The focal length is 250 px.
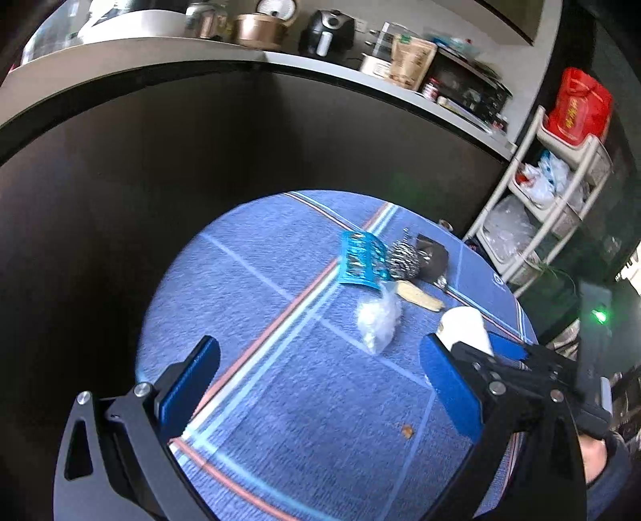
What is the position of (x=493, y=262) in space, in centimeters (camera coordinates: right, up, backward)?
(72.6, 1.8, -85.6)

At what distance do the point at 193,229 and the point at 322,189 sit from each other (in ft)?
2.12

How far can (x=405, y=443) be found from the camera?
0.539ft

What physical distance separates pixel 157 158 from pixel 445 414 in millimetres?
587

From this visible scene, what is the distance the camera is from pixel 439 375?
0.287 ft

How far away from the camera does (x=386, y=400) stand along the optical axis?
0.630 feet

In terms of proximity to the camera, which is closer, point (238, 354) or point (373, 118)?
point (238, 354)

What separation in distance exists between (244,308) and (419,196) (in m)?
1.12

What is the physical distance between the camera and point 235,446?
13.4cm

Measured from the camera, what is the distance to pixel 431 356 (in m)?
0.10

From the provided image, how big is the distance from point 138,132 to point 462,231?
4.784ft

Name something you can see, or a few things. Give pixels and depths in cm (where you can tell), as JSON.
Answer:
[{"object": "white shelf rack", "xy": [553, 192]}, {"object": "brown crumb", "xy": [408, 431], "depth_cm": 17.3}, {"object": "cup", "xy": [464, 325]}, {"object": "wrapper", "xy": [378, 321], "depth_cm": 21.4}]

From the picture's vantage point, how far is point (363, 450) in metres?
0.15

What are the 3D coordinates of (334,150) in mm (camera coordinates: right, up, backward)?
(58, 498, -976)

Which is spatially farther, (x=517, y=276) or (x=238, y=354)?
(x=517, y=276)

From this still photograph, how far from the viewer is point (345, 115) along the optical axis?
0.86m

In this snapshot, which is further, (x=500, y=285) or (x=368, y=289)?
(x=500, y=285)

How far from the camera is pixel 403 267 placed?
28.0 cm
